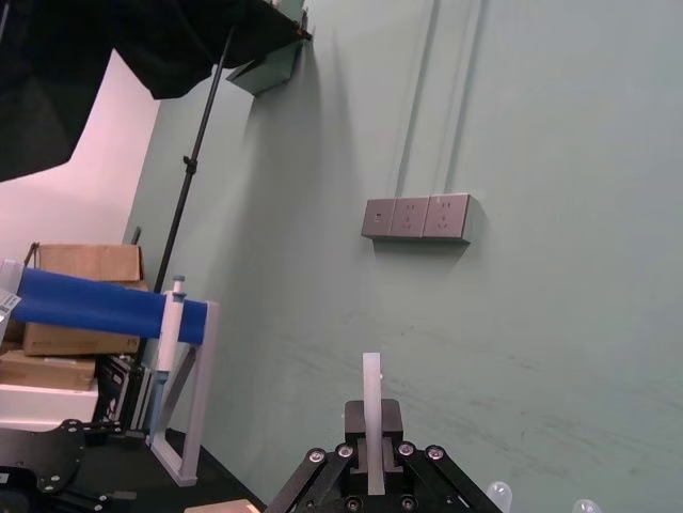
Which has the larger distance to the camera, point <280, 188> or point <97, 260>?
That's point <97, 260>.
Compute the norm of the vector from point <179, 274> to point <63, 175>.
About 1.16 meters, straight-line.
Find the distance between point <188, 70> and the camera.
I'd say 1.22 meters.
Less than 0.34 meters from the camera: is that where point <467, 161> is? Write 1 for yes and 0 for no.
0
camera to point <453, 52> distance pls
Estimated at 0.94 meters.
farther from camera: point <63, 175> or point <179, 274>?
Point <63, 175> is farther.
